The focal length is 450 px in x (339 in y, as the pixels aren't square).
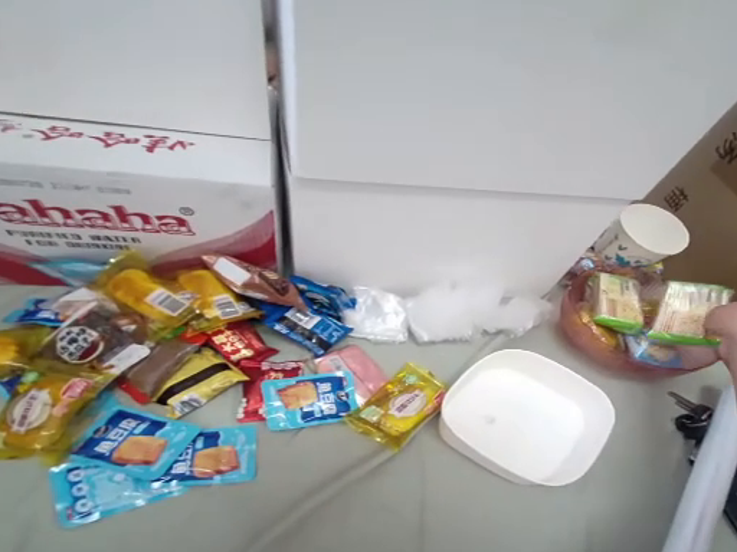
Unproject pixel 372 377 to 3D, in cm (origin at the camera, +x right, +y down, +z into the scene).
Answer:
(0.4, 14.7, 48.9)

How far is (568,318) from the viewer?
22.10 inches

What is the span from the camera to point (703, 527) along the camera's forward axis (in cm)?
35.0

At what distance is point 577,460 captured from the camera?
1.289 ft

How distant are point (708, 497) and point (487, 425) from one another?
0.818ft

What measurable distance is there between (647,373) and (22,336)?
2.293 ft

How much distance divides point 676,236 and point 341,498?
2.049 ft

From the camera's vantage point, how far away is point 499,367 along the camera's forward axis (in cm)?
49.4

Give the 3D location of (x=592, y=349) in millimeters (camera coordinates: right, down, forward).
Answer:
(291, 122, 546)

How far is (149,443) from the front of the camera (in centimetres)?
41.1

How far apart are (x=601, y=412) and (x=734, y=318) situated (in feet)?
0.614

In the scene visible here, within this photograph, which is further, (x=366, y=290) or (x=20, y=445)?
(x=366, y=290)

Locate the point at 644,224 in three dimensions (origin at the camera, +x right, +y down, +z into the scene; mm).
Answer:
(386, -97, 617)

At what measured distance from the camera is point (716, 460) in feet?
1.316

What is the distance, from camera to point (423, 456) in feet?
1.367

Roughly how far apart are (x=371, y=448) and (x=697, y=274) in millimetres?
589

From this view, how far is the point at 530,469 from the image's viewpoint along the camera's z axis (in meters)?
0.406

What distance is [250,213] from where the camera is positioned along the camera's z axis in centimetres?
47.2

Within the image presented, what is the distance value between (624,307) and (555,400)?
0.196 metres

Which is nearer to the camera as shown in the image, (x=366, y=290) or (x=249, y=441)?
(x=249, y=441)
